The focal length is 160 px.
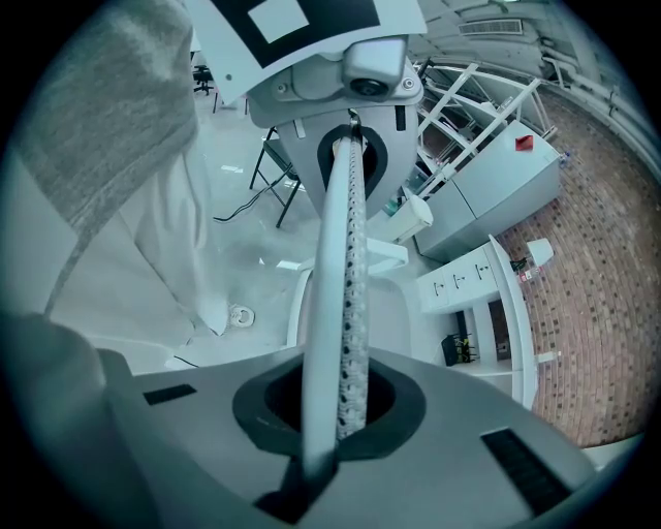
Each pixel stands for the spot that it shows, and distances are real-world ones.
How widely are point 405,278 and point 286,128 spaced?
1419 mm

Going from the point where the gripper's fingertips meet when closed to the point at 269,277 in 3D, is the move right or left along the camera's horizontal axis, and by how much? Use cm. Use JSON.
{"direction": "left", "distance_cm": 36.8}

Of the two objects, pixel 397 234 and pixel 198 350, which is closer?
pixel 198 350

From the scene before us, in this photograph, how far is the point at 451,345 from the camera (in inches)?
45.78

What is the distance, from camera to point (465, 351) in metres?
1.190

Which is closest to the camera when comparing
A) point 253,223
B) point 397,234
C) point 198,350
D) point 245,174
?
point 198,350

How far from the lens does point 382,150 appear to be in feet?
0.276

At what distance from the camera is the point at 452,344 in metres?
1.170

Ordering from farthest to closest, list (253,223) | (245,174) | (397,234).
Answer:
(397,234)
(245,174)
(253,223)

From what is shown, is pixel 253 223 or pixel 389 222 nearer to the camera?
pixel 253 223

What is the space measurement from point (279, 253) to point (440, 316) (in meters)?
1.549

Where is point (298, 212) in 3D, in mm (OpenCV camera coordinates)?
(-265, -401, 1130)

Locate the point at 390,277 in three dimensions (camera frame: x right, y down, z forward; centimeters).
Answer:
(47.5, 10.3, 124.8)

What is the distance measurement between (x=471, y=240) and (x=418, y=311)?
889mm

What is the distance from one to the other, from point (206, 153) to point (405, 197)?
2.097 m

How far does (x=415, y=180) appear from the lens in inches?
64.64

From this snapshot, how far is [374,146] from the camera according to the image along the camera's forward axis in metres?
0.084

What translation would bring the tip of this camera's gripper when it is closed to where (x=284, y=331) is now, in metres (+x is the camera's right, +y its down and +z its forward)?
(-0.256, 0.300, 0.666)

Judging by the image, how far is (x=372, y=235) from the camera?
4.425ft

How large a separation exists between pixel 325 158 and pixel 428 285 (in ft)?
4.674

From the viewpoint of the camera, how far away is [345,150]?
0.084 metres

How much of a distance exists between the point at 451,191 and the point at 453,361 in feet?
5.194

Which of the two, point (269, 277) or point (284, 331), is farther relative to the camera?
point (269, 277)

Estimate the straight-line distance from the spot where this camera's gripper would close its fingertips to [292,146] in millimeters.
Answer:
136

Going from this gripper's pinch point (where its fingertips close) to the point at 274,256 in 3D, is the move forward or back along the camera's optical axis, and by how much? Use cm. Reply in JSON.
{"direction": "forward", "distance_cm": 81.4}

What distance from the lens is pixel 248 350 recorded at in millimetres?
665

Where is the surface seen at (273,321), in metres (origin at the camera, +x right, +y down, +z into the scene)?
(-0.324, 0.303, 0.771)
